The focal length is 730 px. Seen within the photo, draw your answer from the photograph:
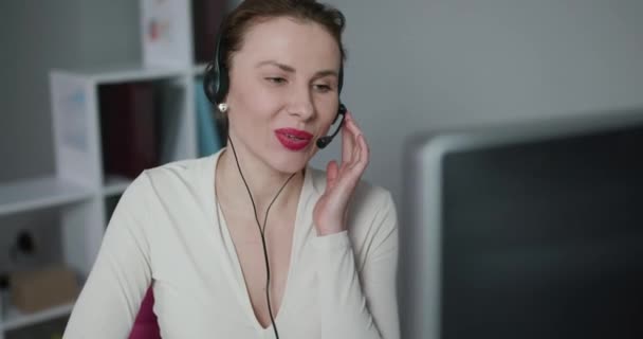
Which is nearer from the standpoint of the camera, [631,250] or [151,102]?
[631,250]

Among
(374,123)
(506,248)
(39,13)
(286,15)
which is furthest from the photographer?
(39,13)

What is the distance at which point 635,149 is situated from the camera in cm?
64

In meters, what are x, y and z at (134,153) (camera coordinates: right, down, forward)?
(-0.66, -0.06, 2.58)

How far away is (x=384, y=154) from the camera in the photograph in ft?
7.50

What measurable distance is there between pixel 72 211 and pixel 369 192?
151 centimetres

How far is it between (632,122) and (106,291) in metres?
0.91

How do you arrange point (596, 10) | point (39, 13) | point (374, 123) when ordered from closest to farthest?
point (596, 10) → point (374, 123) → point (39, 13)

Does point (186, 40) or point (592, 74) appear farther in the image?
point (186, 40)

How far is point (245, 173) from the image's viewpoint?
133cm

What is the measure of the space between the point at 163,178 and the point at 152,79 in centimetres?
138

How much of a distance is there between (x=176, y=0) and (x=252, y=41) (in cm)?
139

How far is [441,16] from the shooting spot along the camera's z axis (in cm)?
205

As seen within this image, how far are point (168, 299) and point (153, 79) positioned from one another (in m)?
1.53

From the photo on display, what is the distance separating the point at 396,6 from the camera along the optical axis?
85.7 inches

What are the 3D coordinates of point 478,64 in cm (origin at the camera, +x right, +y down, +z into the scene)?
(42, -28, 196)

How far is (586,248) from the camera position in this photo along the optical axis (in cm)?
63

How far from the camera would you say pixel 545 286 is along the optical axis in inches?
24.0

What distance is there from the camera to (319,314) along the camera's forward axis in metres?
1.28

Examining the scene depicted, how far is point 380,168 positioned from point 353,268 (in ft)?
3.49

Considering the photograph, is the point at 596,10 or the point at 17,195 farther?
the point at 17,195

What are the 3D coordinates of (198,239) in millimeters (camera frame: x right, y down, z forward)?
(-220, 125, 1299)

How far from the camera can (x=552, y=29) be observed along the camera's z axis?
5.86 feet
